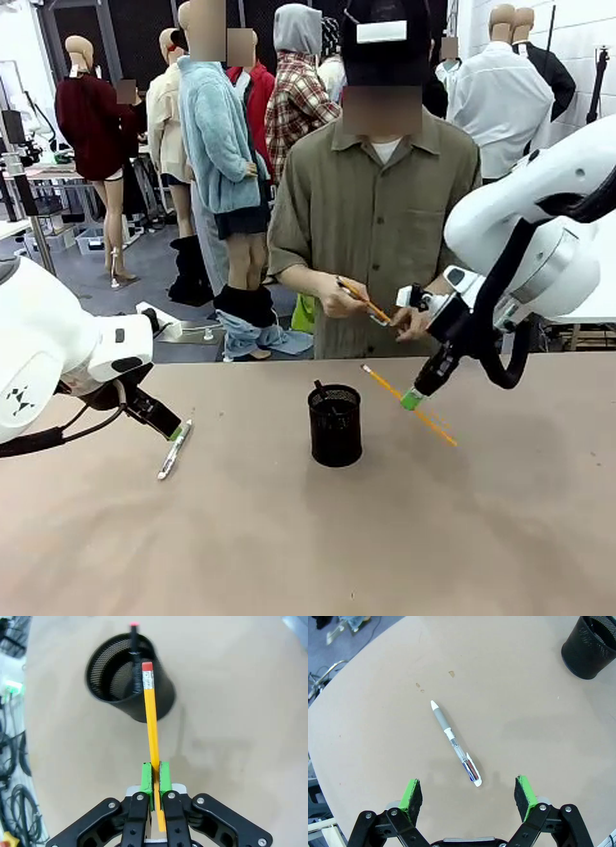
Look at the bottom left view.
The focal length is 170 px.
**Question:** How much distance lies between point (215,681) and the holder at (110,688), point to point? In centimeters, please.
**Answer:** About 14.4 cm.

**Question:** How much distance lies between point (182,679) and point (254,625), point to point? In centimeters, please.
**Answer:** About 16.7 cm.

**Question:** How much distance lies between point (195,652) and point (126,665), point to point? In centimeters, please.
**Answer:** About 10.8 cm.

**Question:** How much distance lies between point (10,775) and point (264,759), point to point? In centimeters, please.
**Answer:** About 78.7 cm.

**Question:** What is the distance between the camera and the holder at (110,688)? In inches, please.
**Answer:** Somewhere near 8.6 in.

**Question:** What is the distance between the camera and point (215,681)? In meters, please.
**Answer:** Approximately 0.230 m.

